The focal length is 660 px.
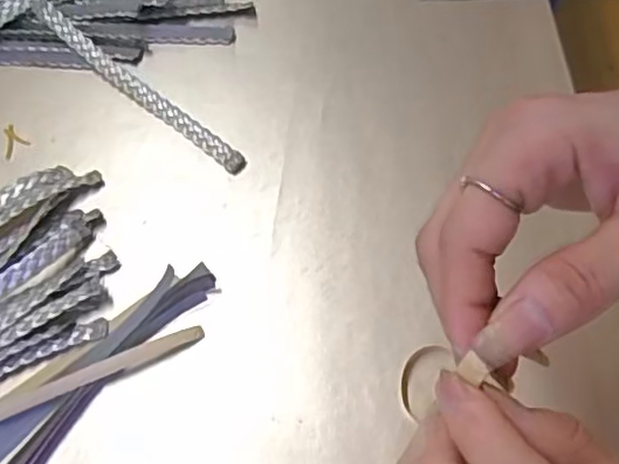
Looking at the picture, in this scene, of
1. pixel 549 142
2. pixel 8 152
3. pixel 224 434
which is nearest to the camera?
pixel 549 142

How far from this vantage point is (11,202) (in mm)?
414

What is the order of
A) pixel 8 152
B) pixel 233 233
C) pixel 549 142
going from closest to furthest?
pixel 549 142
pixel 233 233
pixel 8 152

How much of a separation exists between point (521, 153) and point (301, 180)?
9.39 inches

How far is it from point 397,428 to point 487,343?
0.177 m

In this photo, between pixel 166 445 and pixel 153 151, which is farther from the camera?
pixel 153 151

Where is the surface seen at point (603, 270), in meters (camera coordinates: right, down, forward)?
(0.081, 0.011, 0.177)

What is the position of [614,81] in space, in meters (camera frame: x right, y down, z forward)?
(0.618, -0.305, 1.286)

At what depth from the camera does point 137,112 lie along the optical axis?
44.9 centimetres

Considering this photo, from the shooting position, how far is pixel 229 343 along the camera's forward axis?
1.233 feet

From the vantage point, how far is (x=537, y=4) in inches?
17.45

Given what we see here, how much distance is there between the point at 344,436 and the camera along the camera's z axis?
1.132ft

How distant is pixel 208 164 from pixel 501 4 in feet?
0.758

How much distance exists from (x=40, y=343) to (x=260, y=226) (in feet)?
0.448

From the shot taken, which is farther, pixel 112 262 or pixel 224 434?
pixel 112 262

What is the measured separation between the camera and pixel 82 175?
1.409 feet

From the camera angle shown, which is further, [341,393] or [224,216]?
[224,216]

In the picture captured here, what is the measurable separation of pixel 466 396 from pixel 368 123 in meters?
0.270

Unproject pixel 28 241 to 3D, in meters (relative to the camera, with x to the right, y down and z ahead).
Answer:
(-0.166, 0.005, 0.407)

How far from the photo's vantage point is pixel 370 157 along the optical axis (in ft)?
1.354

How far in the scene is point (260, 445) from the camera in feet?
1.143

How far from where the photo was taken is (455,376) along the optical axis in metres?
0.187
